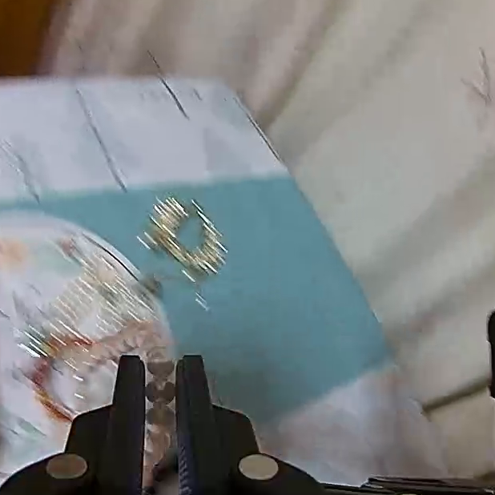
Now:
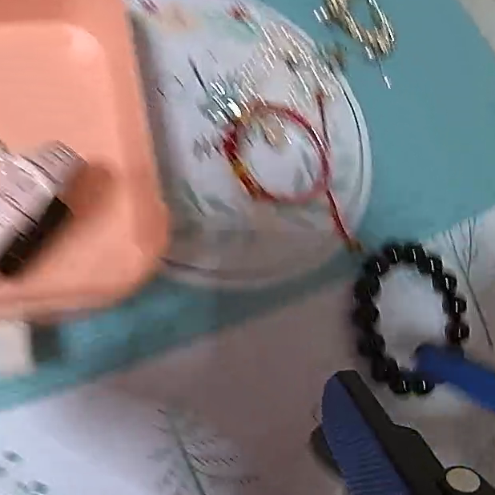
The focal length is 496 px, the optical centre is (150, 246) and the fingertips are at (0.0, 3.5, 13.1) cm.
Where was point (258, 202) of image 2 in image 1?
[58, 422]
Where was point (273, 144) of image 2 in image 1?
[76, 373]
